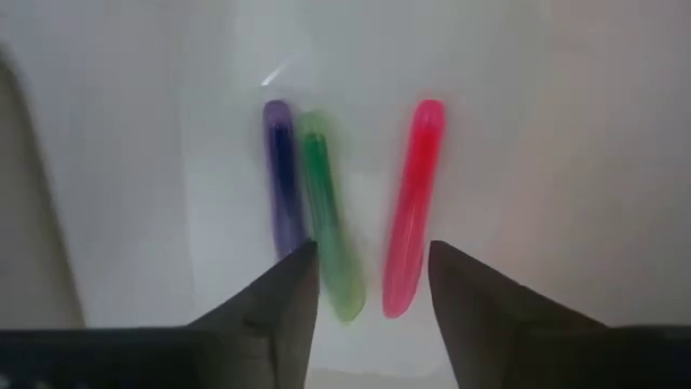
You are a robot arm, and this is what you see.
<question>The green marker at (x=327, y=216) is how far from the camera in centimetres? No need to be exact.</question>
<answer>13 cm or so.</answer>
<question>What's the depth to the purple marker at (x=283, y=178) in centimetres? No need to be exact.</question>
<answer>About 13 cm from the camera.</answer>
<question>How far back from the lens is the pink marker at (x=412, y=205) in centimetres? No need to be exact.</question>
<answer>13 cm or so.</answer>
